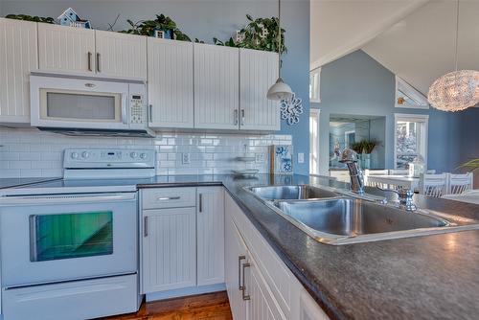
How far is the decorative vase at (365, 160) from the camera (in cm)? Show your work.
Edge pixels: (365, 153), (365, 168)
True size ≈ 36.9 cm
Size in pixels = 168 − 153 = 15 px
Focal length ≈ 230 px
Depth = focal length × true size ÷ size in pixels = 230 × 36.9 ÷ 15 = 565.8 cm
